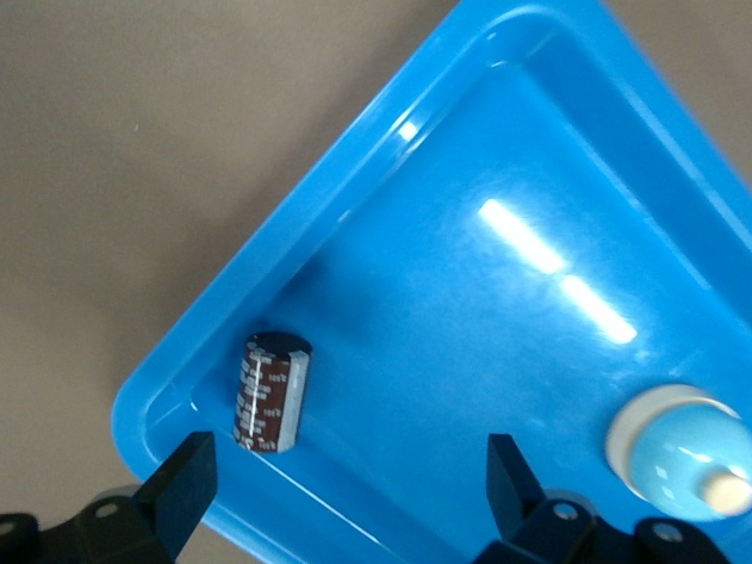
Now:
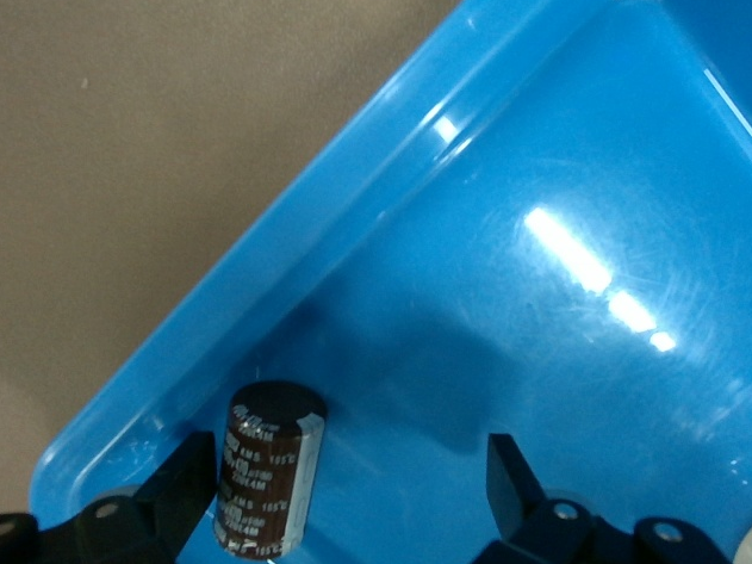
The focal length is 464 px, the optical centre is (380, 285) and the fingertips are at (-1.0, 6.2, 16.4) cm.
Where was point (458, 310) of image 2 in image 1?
[404, 275]
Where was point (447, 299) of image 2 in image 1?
[396, 267]
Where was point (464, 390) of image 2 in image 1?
[410, 330]
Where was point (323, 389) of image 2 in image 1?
[308, 334]
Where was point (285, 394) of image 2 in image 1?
[281, 338]
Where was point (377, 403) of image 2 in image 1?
[348, 342]
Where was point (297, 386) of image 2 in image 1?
[289, 334]
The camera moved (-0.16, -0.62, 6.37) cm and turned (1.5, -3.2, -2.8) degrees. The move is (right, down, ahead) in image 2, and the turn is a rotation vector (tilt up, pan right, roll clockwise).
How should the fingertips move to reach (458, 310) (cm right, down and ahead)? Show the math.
Same point in image 1: (404, 275)
Lens distortion: small
Corrected for the turn = (404, 275) rotated by (-1.5, 3.2, 2.8) degrees = (430, 289)
Disparity in x = 430 - 458 = -28 px
Pixels from centre = 430 - 380 = 50 px
Depth = (focal length * move right - pixels from centre * move ahead) / disparity = (464 * (-0.16) - 50 * 6.37) / (-28) = (-74.24 - 318.5) / (-28) = -392.74 / (-28) = 14.0 cm
Right of the camera = (x - centre x) * depth / focal length = (458 - 380) * 14.0 / 464 = 2.4 cm
Down from the camera = (y - centre y) * depth / focal length = (310 - 285) * 14.0 / 464 = 0.8 cm
From the fingertips = (right, down, depth) - fingertips = (2.4, 0.8, 14.0) - (-1.0, 6.2, 16.4) = (3.4, -5.4, -2.4) cm
Between the fingers? no
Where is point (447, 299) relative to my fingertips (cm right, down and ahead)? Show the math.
Same point in image 1: (396, 267)
Lens distortion: small
Corrected for the turn = (396, 267) rotated by (-1.5, 3.2, 2.8) degrees = (423, 281)
Disparity in x = 423 - 447 = -24 px
Pixels from centre = 423 - 380 = 43 px
Depth = (focal length * move right - pixels from centre * move ahead) / disparity = (464 * (-0.16) - 43 * 6.37) / (-24) = (-74.24 - 273.91) / (-24) = -348.15 / (-24) = 14.5 cm
Right of the camera = (x - centre x) * depth / focal length = (447 - 380) * 14.5 / 464 = 2.1 cm
Down from the camera = (y - centre y) * depth / focal length = (299 - 285) * 14.5 / 464 = 0.4 cm
From the fingertips = (right, down, depth) - fingertips = (2.1, 0.4, 14.5) - (-1.0, 6.2, 16.4) = (3.1, -5.8, -1.9) cm
Between the fingers? no
